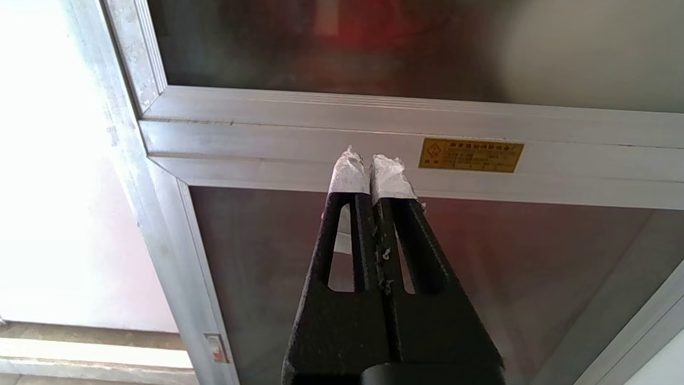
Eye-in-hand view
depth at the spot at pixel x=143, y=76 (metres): 0.34
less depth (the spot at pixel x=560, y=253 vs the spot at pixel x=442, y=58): spot at pixel x=442, y=58
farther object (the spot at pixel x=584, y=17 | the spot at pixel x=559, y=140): spot at pixel x=559, y=140
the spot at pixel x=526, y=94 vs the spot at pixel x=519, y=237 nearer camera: spot at pixel x=526, y=94
